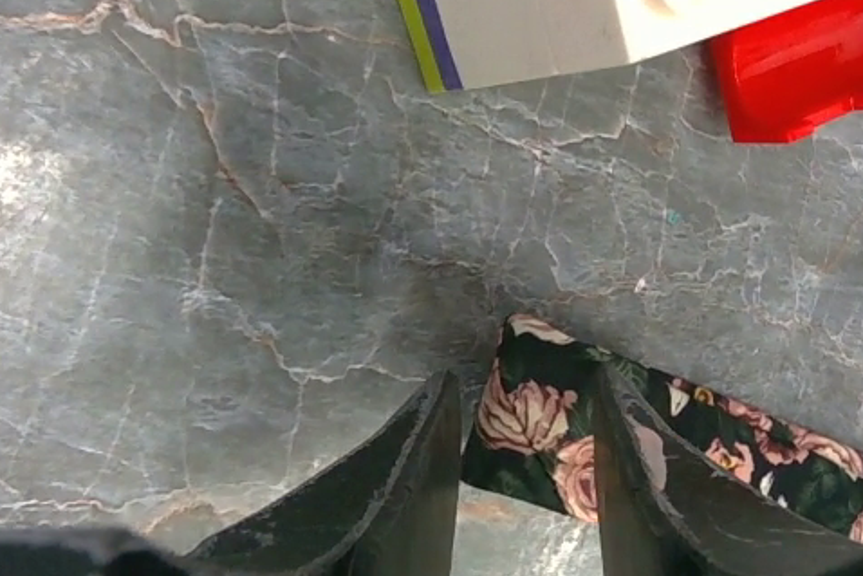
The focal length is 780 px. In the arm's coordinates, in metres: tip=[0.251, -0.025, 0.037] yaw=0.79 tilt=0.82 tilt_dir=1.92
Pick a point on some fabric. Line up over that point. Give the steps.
Fabric: at (529, 454)
Where the gripper would land: (488, 368)
Gap right in the picture ≈ 0.008 m
Gap up in the picture ≈ -0.018 m
Picture right, in the arm's axes = (cos(yaw), sin(yaw)) = (cos(0.79), sin(0.79)) = (0.704, 0.710)
Picture up, in the arm's axes = (-sin(yaw), cos(yaw)) = (-0.710, 0.704)
Move = gap right · picture right + gap up · picture up = 0.008 · (0.704, 0.710) + (-0.018) · (-0.710, 0.704) = (0.018, -0.007) m
Goal = tip + move = (0.251, -0.025) + (0.018, -0.007) = (0.269, -0.032) m
Length of the move = √(0.018² + (-0.007)²) = 0.019 m
Lined up before the move (within 0.02 m)? 0.019 < 0.02, so yes
